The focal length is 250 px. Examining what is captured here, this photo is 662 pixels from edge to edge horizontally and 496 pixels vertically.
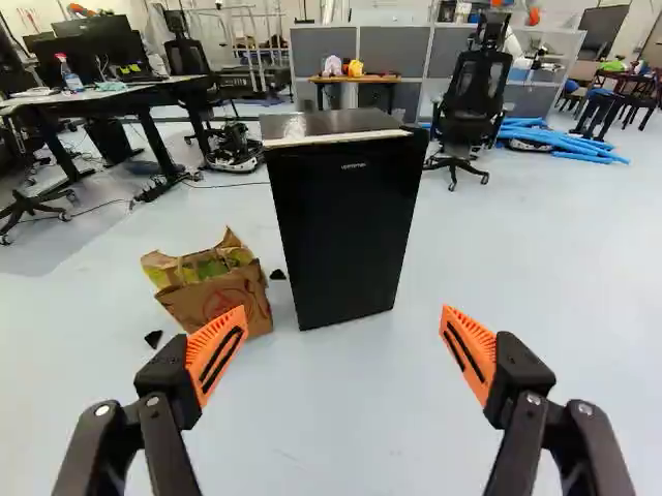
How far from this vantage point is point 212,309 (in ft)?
3.161

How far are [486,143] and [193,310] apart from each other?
8.621 feet

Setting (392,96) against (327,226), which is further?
(392,96)

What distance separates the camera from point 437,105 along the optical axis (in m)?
2.128

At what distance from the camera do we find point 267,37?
5.799m

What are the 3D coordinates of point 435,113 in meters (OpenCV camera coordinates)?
(0.825, -1.264, 2.140)

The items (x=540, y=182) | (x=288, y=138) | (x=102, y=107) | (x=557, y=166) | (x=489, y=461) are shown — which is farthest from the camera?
(x=557, y=166)

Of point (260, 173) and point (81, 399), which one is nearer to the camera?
point (81, 399)

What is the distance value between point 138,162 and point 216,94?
1.158m

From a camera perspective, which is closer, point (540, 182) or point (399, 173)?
point (399, 173)

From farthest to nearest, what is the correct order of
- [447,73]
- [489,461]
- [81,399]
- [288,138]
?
[447,73] > [81,399] > [489,461] > [288,138]

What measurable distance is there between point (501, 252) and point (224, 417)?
5.399 feet

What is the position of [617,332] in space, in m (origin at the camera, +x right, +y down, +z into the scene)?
(1.251, 0.337, 1.083)

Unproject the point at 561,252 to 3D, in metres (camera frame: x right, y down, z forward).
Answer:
(1.361, -0.034, 1.511)

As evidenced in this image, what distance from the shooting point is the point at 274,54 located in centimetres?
574.9

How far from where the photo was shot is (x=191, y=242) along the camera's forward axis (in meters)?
1.623

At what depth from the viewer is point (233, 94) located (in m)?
4.927

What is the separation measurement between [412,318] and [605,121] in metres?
3.767

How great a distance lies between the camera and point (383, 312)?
118.5 cm

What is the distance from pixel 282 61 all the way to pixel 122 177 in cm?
502.8

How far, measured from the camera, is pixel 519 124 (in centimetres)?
309.7

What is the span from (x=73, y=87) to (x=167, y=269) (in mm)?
1660

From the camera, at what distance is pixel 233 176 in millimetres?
2429
